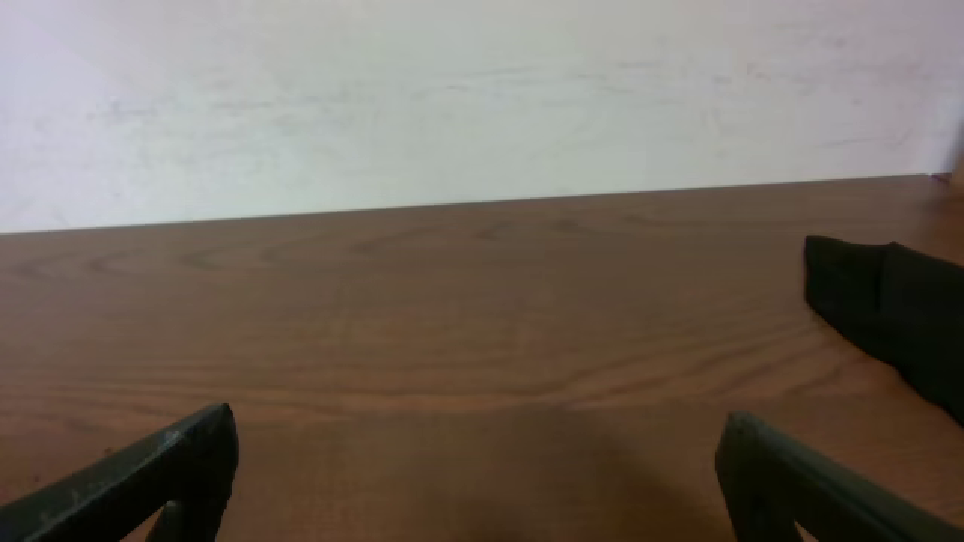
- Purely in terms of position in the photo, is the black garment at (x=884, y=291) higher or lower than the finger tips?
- Higher
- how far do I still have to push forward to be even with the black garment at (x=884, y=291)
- 27.1 centimetres
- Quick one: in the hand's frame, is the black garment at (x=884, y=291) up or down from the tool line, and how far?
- Down by 10.3 centimetres
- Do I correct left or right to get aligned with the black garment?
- Right
